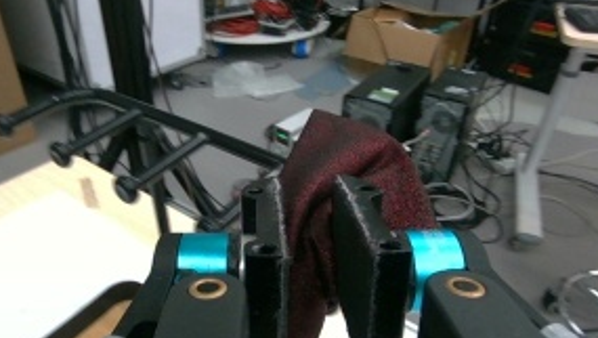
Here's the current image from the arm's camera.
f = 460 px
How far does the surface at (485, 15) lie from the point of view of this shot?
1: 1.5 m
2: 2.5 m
2
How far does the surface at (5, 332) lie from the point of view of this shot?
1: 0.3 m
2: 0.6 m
1
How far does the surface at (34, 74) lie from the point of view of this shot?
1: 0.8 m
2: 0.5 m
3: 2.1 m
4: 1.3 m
3
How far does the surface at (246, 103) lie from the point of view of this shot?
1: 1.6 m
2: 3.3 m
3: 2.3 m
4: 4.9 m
3
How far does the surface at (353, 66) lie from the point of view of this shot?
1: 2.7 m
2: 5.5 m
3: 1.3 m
1
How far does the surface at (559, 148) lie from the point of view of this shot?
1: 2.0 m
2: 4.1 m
1
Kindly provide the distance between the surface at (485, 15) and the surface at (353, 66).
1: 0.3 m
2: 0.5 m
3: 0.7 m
3
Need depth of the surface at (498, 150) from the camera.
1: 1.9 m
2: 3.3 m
1
